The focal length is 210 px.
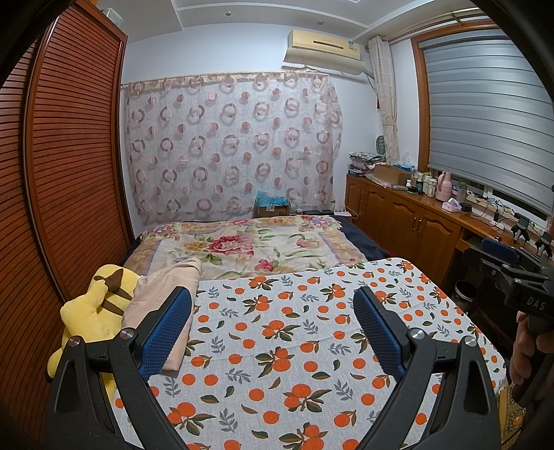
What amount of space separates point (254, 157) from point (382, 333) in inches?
83.00

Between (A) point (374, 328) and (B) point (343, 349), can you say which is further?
(B) point (343, 349)

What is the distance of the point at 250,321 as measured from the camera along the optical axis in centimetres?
36.5

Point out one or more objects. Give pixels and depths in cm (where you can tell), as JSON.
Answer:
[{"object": "orange-print cloth", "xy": [294, 332], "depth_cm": 33.9}, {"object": "slatted wardrobe", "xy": [69, 173]}, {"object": "floral blanket", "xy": [249, 246], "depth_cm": 107.0}, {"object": "beige folded garment", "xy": [163, 287], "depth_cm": 38.8}, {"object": "yellow plush toy", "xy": [94, 308], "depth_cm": 39.1}]

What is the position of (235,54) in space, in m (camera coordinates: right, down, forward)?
(-0.351, -1.783, 1.552)

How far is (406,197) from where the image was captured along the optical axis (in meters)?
1.430

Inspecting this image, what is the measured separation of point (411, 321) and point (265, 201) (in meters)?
1.901

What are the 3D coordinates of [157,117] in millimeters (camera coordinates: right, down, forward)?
(-1117, -1136, 1658)

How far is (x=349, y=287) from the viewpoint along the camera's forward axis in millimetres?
442

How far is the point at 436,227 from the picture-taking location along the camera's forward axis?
114.8 cm

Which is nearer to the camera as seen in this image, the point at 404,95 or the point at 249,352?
the point at 249,352

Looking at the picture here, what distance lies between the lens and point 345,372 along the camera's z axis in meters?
0.257

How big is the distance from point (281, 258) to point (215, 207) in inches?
54.24

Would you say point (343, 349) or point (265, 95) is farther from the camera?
point (265, 95)

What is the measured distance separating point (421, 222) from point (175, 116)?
2.324 metres

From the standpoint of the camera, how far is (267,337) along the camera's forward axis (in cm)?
33.1

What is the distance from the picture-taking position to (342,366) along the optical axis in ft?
0.880

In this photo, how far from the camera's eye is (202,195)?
206.4 centimetres
